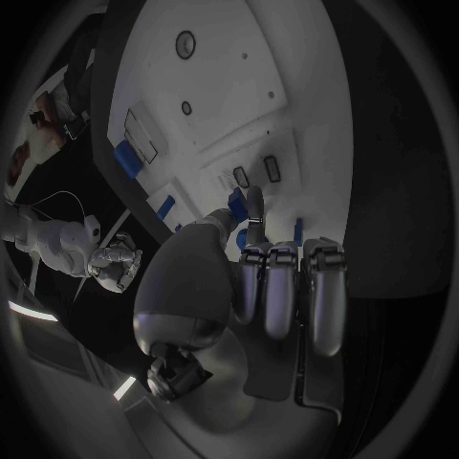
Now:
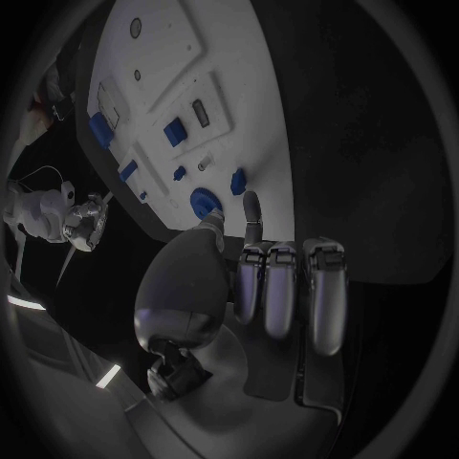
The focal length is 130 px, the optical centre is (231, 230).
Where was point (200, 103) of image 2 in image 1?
[274, 160]
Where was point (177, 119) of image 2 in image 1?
[240, 168]
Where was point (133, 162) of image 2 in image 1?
[170, 197]
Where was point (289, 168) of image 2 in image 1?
[344, 222]
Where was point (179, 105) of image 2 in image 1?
[245, 156]
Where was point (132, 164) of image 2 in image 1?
[169, 201]
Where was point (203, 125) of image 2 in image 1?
[272, 180]
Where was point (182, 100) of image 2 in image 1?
[250, 152]
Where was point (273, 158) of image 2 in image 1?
[333, 214]
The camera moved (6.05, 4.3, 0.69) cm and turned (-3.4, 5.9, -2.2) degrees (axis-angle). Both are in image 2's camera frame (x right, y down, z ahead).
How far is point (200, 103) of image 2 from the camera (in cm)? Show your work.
In image 1: (274, 160)
Lens distortion: too large to triangulate
Depth by eye ≈ 10.2 cm
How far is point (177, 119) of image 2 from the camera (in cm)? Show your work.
In image 1: (240, 168)
Lens distortion: too large to triangulate
Depth by eye ≈ 11.9 cm
